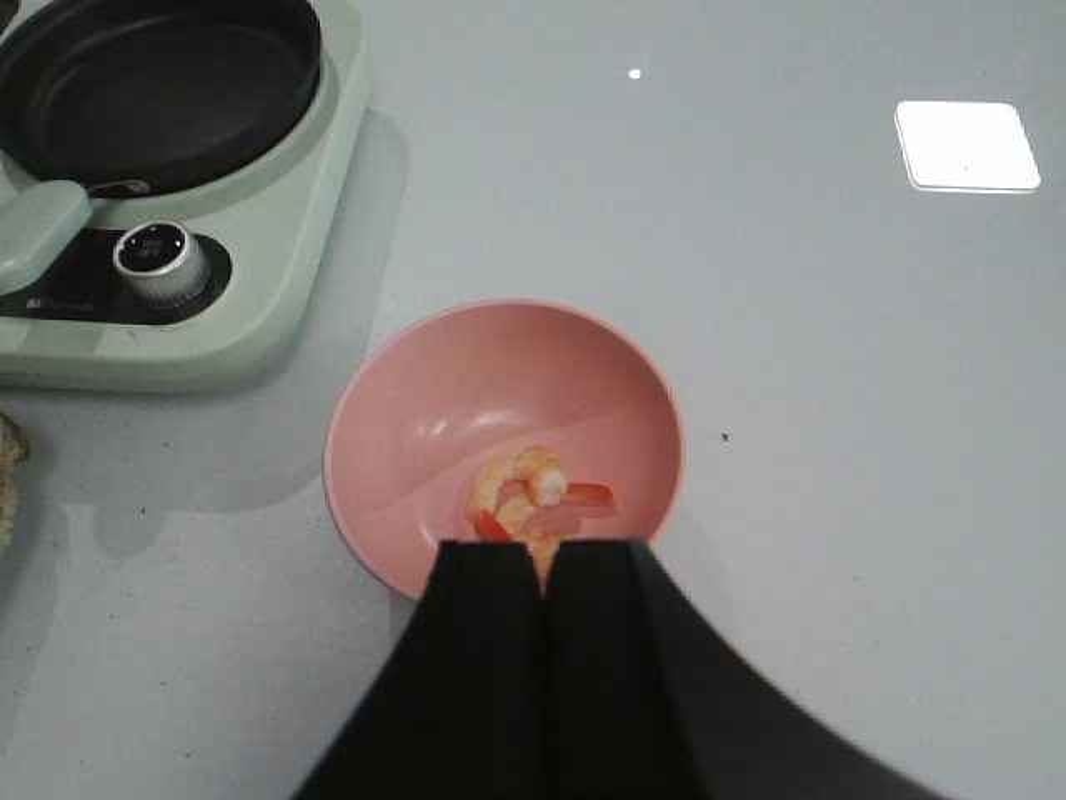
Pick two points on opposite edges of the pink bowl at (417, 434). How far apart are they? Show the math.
True size ≈ 13.1 cm
Opposite edges: (325, 469), (680, 418)
Apparent size = √((680 − 325)² + (469 − 418)²) = 359 px
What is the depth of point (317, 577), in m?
0.334
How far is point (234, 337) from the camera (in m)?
0.332
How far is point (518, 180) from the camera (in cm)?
45.4
